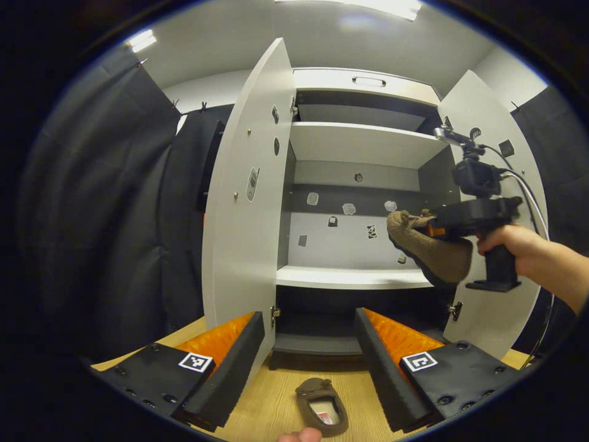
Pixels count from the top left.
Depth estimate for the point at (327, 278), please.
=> 19.4 inches
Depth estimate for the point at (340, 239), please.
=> 28.8 inches
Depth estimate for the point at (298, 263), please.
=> 29.2 inches
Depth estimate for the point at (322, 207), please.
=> 29.9 inches
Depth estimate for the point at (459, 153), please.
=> 15.6 inches
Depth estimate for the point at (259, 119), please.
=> 11.3 inches
